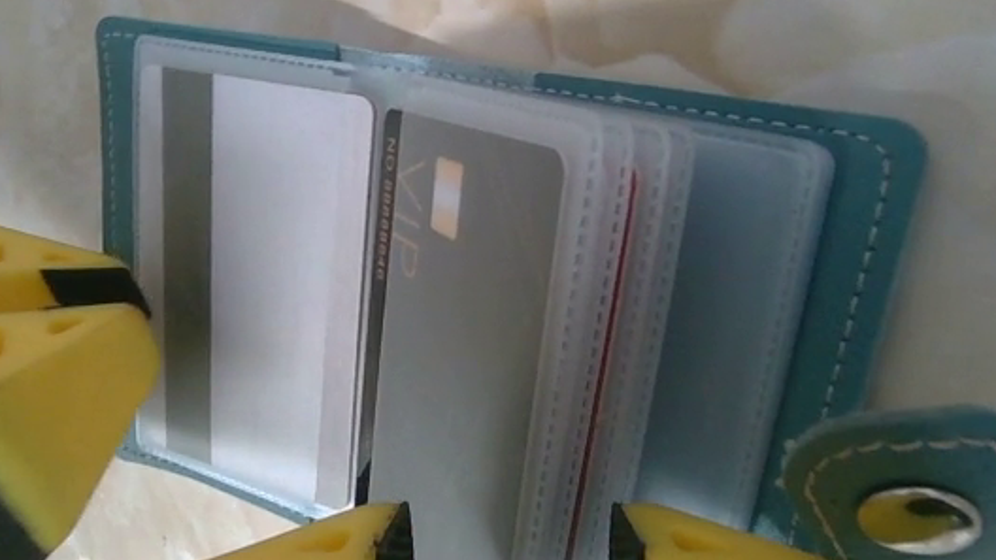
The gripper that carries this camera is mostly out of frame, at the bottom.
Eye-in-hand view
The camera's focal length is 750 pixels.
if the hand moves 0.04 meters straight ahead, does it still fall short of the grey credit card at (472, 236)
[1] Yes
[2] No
[2]

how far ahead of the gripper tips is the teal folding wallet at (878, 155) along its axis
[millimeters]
20 millimeters

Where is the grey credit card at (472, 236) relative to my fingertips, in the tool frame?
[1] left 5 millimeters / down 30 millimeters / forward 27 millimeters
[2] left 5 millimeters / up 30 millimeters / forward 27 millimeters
[2]

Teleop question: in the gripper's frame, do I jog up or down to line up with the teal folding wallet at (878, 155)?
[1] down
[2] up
[2]

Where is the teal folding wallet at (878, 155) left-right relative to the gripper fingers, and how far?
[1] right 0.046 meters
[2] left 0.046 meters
[1]

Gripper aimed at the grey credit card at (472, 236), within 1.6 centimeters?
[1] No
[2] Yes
[1]

